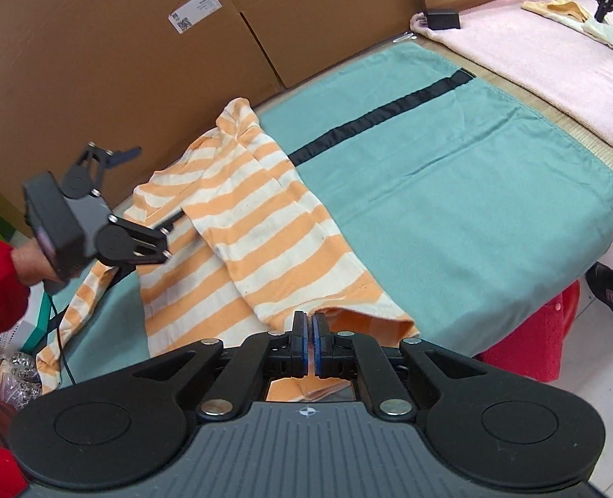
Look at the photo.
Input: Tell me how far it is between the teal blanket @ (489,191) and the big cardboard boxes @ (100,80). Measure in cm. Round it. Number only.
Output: 51
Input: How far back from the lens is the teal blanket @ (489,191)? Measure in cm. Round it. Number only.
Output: 22
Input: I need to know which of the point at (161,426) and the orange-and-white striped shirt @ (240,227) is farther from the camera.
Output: orange-and-white striped shirt @ (240,227)
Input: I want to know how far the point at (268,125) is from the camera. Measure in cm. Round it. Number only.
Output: 41
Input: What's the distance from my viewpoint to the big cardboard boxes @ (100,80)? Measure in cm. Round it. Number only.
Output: 33
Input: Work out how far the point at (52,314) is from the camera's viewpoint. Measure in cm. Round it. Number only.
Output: 43
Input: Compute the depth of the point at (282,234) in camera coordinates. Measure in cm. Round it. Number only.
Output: 28
